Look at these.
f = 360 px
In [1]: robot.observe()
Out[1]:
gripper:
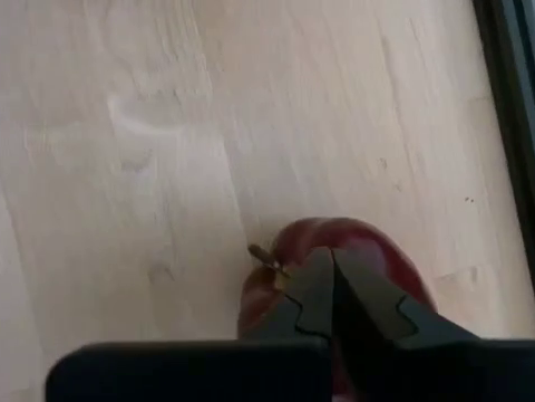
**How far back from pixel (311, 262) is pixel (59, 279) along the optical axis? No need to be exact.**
I'd say 7 centimeters.

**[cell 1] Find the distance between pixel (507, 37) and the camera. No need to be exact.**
Somewhere near 18 centimeters.

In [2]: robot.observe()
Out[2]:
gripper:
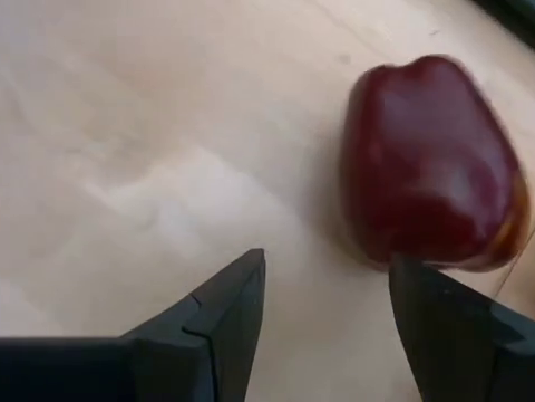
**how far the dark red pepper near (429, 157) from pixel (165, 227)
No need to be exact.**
Close to 11 centimeters.

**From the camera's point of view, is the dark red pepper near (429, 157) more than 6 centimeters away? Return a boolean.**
true

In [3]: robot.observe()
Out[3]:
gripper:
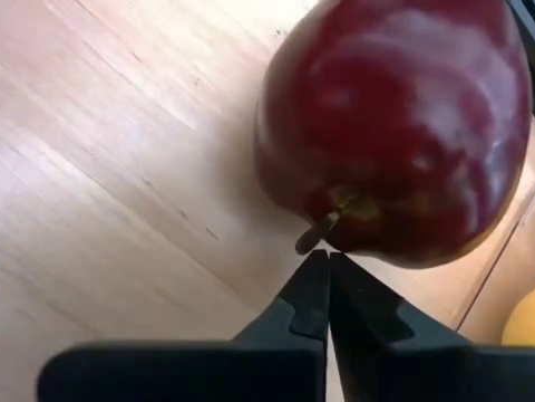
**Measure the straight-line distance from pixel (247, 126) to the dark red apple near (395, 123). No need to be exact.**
Straight line: 6 centimeters.

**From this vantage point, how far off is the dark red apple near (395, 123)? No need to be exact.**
That's 8 centimeters.

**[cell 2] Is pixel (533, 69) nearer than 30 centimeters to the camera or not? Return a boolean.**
true

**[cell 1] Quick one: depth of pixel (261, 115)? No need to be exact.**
18 centimeters from the camera.

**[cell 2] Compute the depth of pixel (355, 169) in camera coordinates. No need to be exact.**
That's 13 centimeters.

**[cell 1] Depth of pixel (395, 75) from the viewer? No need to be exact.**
19 centimeters from the camera.

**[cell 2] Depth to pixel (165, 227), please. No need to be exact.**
16 centimeters from the camera.

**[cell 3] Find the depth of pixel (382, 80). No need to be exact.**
About 8 centimeters from the camera.

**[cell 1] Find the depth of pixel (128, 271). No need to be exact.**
It's roughly 17 centimeters from the lens.

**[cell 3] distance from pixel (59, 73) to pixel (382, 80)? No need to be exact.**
That's roughly 9 centimeters.

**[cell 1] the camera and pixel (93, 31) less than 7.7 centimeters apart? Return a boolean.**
false

